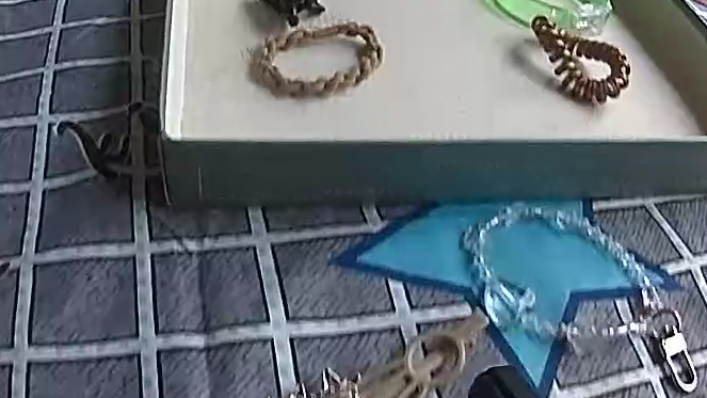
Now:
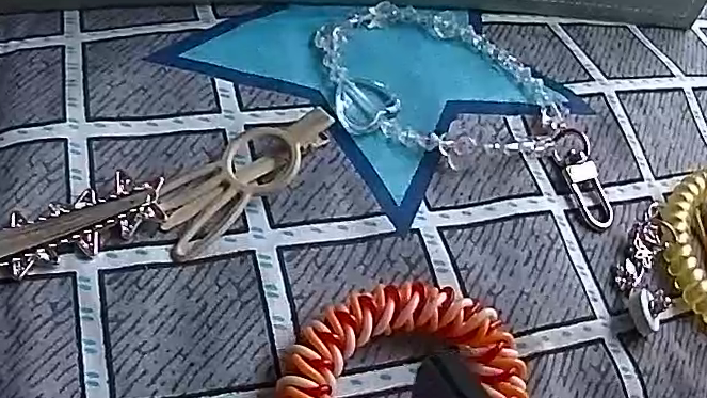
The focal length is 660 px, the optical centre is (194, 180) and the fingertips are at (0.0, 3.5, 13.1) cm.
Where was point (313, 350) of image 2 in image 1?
out of view
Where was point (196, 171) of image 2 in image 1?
[383, 367]
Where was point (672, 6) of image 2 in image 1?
out of view
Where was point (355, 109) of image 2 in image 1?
[501, 305]
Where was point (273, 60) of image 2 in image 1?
[432, 261]
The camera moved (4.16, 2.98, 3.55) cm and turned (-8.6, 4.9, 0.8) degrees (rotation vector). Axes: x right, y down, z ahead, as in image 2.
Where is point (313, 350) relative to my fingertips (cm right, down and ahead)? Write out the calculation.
Match in image 1: out of view, so can't triangulate
Estimated depth ≈ 13.4 cm
Right of the camera ≈ 2.5 cm
Down from the camera ≈ 3.6 cm
Offset = (right, down, depth) - fingertips = (2.5, 3.6, 13.4) - (0.0, 3.5, 13.1) = (2.5, 0.1, 0.3) cm
Between the fingers? maybe
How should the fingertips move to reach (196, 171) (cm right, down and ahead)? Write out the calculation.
Match in image 1: (383, 367)
Lens distortion: too large to triangulate
Estimated depth ≈ 16.8 cm
Right of the camera = (x - centre x) * depth / focal length = (196 - 194) * 16.8 / 660 = 0.1 cm
Down from the camera = (y - centre y) * depth / focal length = (171 - 180) * 16.8 / 660 = -0.2 cm
Offset = (right, down, depth) - fingertips = (0.1, -0.2, 16.8) - (0.0, 3.5, 13.1) = (0.1, -3.7, 3.7) cm
Between the fingers? no
